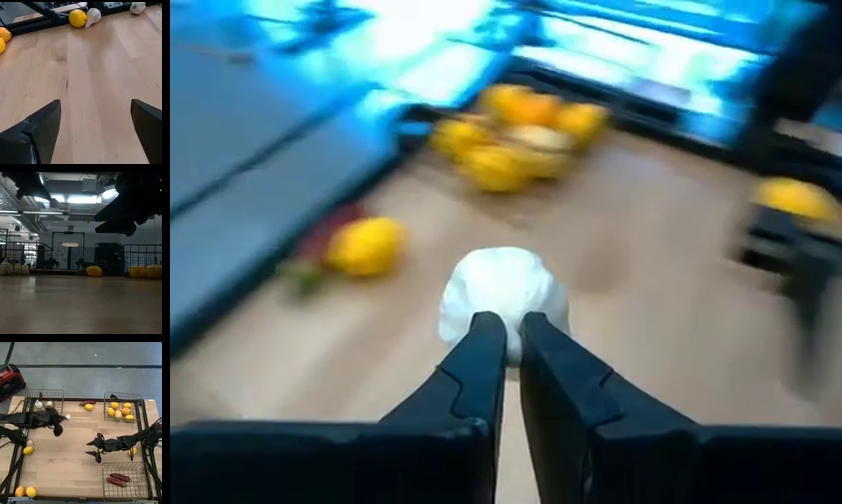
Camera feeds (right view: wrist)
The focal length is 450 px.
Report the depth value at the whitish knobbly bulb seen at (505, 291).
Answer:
11.7 cm
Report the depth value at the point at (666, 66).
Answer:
75.5 cm
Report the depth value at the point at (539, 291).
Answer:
11.8 cm
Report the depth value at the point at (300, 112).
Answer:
207.7 cm
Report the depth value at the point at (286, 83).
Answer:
224.9 cm
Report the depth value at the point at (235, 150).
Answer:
185.9 cm
